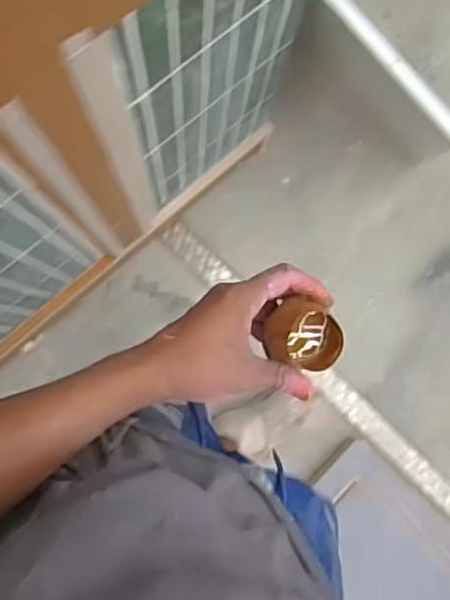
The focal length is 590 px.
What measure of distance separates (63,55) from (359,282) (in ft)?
3.430

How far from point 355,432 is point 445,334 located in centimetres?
32.4

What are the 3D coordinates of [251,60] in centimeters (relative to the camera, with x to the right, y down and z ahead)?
(3.9, -34.9, 83.8)

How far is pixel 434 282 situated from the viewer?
1421 mm

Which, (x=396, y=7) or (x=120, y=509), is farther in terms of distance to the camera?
(x=396, y=7)

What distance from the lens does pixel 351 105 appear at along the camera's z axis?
4.232ft

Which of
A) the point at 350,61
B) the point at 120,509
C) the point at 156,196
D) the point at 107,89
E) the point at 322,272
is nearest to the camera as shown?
the point at 120,509

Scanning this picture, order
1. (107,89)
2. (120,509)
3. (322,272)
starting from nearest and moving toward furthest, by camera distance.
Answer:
1. (120,509)
2. (107,89)
3. (322,272)

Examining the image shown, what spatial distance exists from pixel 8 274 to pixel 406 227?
0.915 meters

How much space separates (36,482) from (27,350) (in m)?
0.918

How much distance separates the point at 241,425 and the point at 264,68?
2.407ft

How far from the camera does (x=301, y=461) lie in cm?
136.1

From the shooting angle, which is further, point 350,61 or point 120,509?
point 350,61

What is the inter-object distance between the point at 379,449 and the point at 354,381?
0.164m

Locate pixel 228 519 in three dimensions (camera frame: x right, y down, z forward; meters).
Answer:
(0.004, 0.181, 0.511)

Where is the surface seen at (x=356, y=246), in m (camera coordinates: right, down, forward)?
(0.313, -0.128, 1.381)

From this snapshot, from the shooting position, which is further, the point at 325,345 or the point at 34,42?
the point at 325,345

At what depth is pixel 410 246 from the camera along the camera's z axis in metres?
1.401

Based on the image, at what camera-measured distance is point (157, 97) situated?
0.711 metres

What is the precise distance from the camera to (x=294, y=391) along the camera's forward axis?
0.479 metres

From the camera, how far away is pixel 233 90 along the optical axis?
892 mm

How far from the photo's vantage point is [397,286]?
4.613ft

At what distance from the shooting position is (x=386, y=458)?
1384 mm
